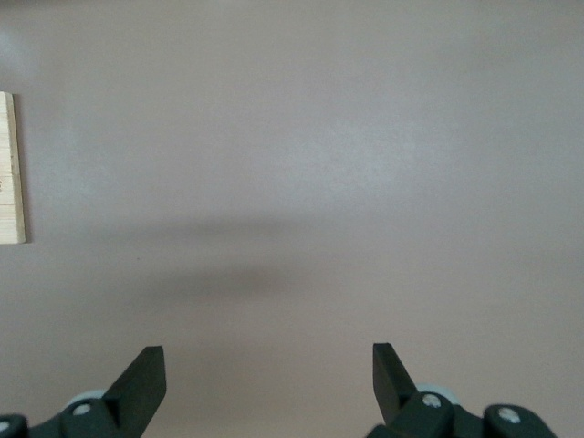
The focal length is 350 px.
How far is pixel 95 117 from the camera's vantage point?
557 mm

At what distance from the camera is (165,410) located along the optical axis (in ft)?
1.98

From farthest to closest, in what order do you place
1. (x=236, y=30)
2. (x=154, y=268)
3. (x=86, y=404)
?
(x=154, y=268)
(x=236, y=30)
(x=86, y=404)

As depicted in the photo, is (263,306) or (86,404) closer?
(86,404)

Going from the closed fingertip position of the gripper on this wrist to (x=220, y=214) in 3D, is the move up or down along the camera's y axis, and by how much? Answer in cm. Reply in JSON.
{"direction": "up", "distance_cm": 6.9}

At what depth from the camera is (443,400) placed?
0.10m

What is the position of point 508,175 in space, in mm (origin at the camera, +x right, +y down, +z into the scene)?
(336, -70, 549)

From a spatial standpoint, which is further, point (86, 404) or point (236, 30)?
point (236, 30)

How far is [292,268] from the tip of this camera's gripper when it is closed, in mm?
410

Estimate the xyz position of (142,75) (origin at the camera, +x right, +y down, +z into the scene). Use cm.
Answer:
(-23.7, -22.7, 54.9)

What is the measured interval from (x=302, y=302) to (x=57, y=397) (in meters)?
0.46

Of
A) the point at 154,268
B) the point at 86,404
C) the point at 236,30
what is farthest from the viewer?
the point at 154,268

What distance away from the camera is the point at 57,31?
1.790 feet

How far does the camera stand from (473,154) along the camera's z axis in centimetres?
54.7

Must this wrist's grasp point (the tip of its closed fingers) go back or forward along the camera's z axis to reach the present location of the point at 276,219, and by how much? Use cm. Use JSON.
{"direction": "forward", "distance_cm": 40.2}

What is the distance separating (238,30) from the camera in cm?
53.9

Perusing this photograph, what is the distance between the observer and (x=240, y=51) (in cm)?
54.2

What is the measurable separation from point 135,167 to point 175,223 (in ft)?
0.36

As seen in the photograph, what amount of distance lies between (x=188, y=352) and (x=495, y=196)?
0.56 m

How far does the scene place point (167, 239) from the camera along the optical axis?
574mm

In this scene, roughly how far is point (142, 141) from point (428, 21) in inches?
18.84

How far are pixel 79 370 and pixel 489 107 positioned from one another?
798mm

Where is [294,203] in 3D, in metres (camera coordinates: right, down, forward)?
(0.000, -0.026, 0.563)

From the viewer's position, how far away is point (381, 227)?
0.56 m

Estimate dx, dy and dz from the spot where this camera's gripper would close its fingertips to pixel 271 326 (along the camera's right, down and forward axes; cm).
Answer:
(-2.7, 11.5, 42.0)

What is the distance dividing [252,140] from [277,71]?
0.367 feet
